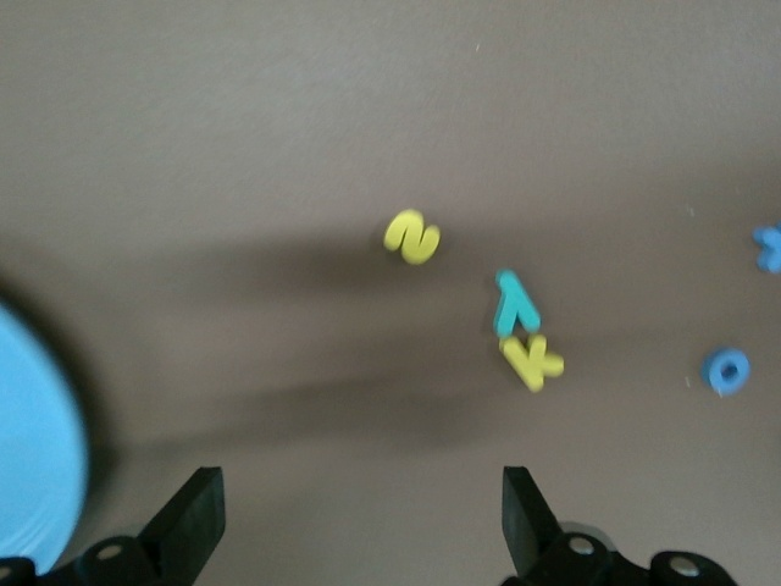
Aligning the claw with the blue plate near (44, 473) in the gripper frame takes 15.1 cm to the left and 2.3 cm down.
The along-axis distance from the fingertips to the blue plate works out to 5.0 cm.
